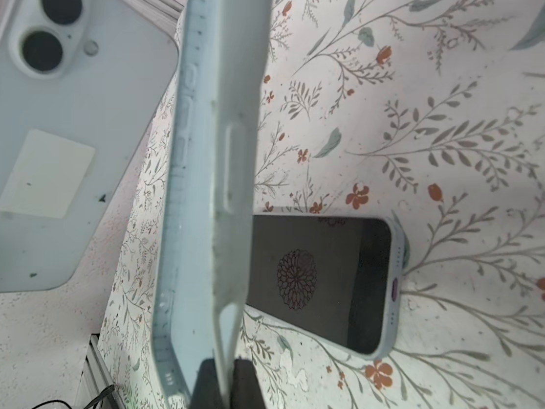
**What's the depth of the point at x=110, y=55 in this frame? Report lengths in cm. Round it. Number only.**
13

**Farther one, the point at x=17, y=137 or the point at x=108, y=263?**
point at x=108, y=263

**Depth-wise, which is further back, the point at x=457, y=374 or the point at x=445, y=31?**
point at x=445, y=31

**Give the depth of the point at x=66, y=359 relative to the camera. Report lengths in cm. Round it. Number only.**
65

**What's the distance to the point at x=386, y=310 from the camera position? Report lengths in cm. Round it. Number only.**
18

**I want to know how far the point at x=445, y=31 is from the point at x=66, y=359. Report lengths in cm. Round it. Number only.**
80

